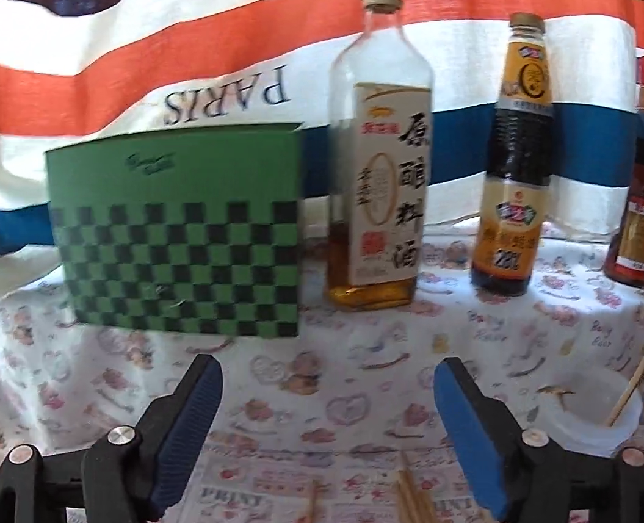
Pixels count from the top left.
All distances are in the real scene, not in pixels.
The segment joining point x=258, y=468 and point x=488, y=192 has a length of 12 inches.
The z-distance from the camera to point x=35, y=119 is 10 inches.
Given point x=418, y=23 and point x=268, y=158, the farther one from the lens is point x=418, y=23.
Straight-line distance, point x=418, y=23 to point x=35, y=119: 14 inches.
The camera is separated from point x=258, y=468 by 12 inches.
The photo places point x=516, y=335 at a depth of 11 inches.
